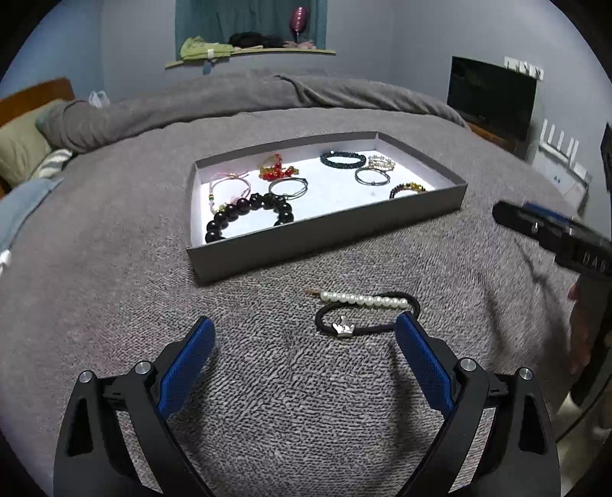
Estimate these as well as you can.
distance from camera to point column 226, row 254, in cm? Digits only. 15.7
Does the gap between the lens and point column 407, row 171 exceed 10 cm? Yes
What's the range from the camera to point column 259, row 325, in cm? Digits only. 13.7
Please identify which of point column 289, row 307 and point column 454, row 97 is nearest the camera. point column 289, row 307
If you stretched a string from point column 310, row 187 straight to point column 226, row 254, how long would it be, in cm? Digits only. 15.0
